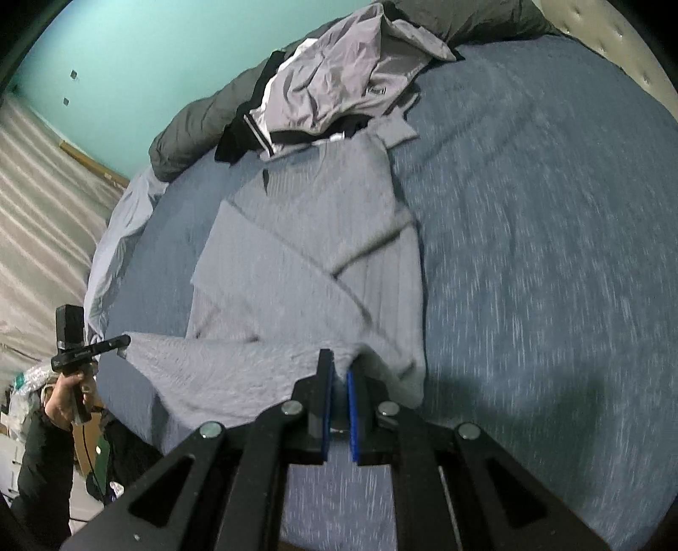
In terms of distance to the camera, between the spot at [502, 256] and the spot at [394, 109] the larger belongs to the spot at [394, 109].
The photo places the spot at [418, 330] at a depth of 10.1 inches.
The depth of the spot at [361, 235] is 12.8 inches.
In camera coordinates, the spot at [148, 318] has a depth of 23.4 inches.
Looking at the spot at [263, 331] and the spot at [552, 352], the one further back is the spot at [263, 331].
As the crow flies, the spot at [394, 109] to the spot at [552, 352] is 19.8 inches.
